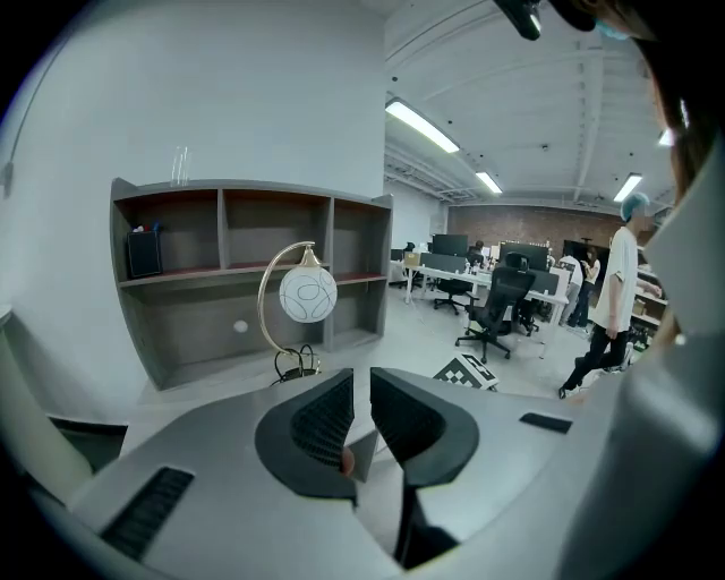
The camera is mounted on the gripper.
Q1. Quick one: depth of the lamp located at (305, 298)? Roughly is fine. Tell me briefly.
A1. About 0.3m.

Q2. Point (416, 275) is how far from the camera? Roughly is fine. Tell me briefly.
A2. Close to 3.5m.

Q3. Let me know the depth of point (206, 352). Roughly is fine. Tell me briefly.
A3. I'd say 0.4m.

